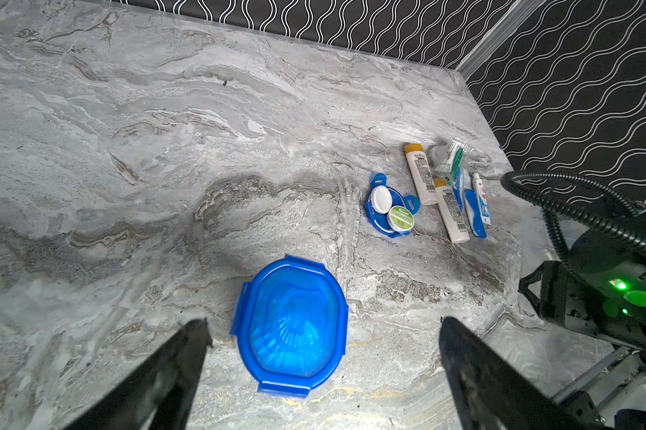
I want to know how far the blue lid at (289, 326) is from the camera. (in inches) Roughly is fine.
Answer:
Around 7 inches.
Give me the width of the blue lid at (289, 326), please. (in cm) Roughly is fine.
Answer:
It measures about 8 centimetres.
